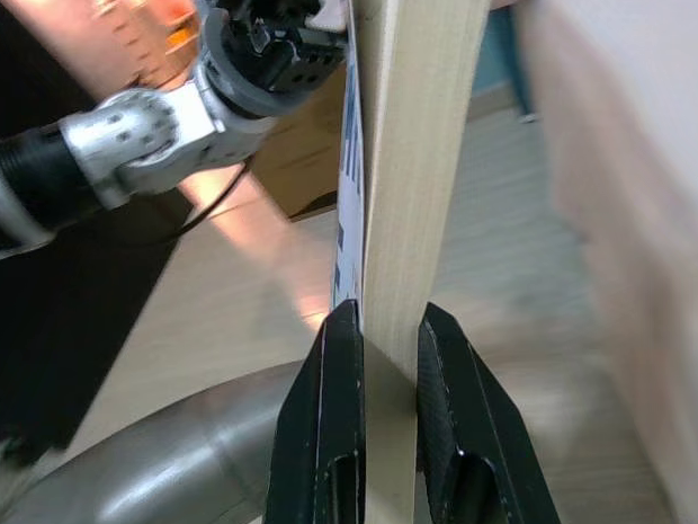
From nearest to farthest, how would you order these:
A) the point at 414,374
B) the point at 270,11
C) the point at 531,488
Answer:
the point at 531,488
the point at 414,374
the point at 270,11

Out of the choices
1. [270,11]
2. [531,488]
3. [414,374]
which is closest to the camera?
[531,488]

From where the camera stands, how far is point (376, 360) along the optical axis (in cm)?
8.8

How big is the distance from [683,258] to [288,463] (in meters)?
0.281

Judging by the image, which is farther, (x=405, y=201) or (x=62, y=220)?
(x=62, y=220)

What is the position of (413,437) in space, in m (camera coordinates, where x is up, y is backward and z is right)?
(-0.036, -0.094, 0.013)

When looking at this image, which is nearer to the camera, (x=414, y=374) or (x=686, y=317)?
(x=414, y=374)

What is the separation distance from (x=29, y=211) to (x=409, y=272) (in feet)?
0.811

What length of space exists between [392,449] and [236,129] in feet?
0.689

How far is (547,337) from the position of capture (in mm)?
833

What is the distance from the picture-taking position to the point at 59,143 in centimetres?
24.2

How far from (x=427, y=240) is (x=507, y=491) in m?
0.041

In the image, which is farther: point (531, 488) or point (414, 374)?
point (414, 374)

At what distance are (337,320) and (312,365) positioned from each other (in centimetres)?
1.3

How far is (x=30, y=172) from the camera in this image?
23.9 centimetres

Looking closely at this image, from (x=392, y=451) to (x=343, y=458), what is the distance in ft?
0.109

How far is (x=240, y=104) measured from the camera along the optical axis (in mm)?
232

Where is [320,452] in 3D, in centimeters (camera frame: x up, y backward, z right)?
(-2.7, -6.5, -0.4)

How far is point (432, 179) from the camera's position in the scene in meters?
0.078

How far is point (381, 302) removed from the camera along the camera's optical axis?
8.5 cm

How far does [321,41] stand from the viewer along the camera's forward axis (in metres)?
0.210

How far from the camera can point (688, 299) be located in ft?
0.845

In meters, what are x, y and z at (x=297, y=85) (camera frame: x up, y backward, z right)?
(0.088, -0.225, -0.026)
